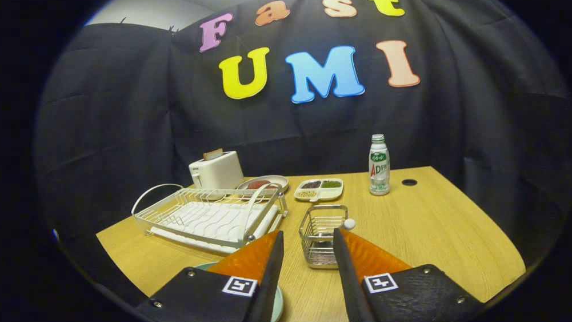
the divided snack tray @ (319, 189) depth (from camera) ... 60.7 cm
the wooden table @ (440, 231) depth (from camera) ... 25.4 cm
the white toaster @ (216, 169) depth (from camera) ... 66.9 cm
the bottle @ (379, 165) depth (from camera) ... 47.3 cm
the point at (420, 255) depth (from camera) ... 21.7 cm
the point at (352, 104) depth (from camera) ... 75.6 cm
